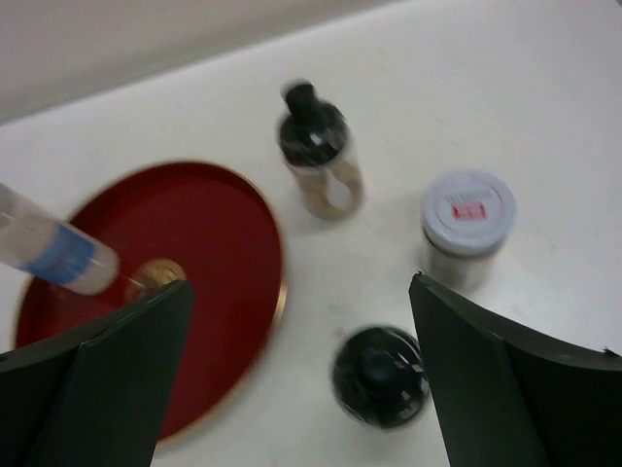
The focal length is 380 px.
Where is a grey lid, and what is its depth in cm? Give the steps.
Position in the image: (469, 206)
Edge pixels: (422, 213), (515, 213)
Apparent span = 515 - 422 = 93 px
Physical span ~ 6.0 cm
Depth = focal length * physical span / apparent span = 380 * 6.0 / 93 = 24.5 cm
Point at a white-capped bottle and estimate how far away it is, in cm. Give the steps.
Position in the image: (40, 243)
Edge pixels: (31, 274), (62, 222)
Apparent span = sqrt((62 - 31)**2 + (274 - 222)**2) = 61 px
Physical span ~ 5.5 cm
Depth = focal length * physical span / apparent span = 380 * 5.5 / 61 = 34.3 cm
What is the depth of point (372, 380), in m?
0.19
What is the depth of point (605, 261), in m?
0.32
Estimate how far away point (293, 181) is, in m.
0.42
